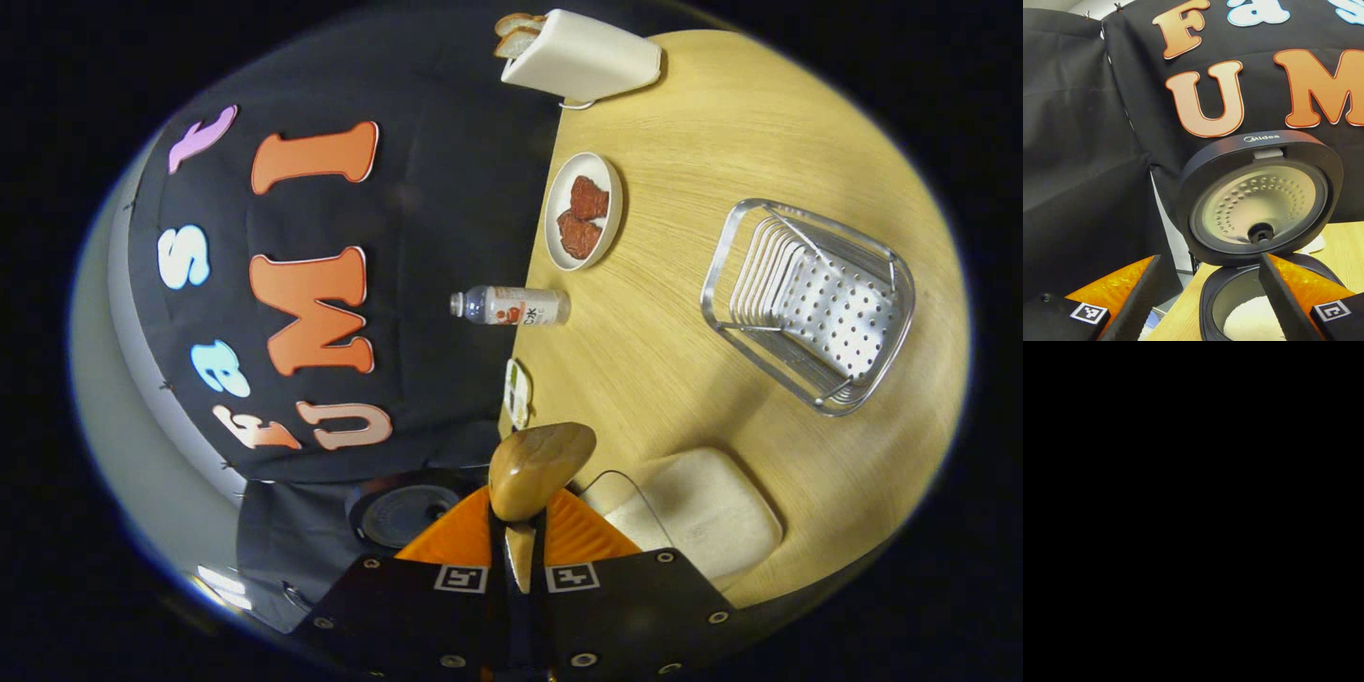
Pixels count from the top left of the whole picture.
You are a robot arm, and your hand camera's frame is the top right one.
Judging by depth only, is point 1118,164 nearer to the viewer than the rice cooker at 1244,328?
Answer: no
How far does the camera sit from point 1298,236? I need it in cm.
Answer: 29.3 cm
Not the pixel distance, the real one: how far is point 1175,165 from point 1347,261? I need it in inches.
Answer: 34.4 in
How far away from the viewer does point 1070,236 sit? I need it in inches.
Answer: 22.5 in
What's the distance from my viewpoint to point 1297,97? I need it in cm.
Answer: 58.1 cm
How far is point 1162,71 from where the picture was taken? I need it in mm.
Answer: 826 mm
